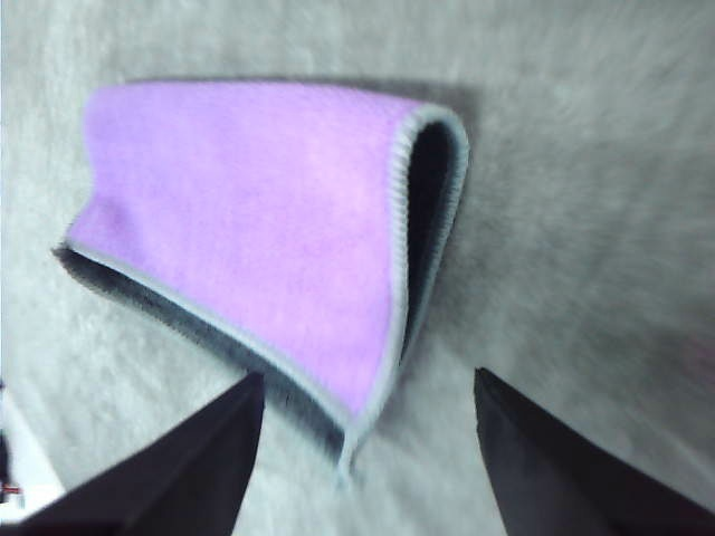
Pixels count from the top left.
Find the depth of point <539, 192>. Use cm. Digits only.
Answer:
13.1
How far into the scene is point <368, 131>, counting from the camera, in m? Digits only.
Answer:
0.145
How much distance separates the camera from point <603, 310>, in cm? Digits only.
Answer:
12.0
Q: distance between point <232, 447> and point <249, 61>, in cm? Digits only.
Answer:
17.1
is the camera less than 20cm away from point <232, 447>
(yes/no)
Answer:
yes
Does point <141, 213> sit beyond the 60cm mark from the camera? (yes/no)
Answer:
no
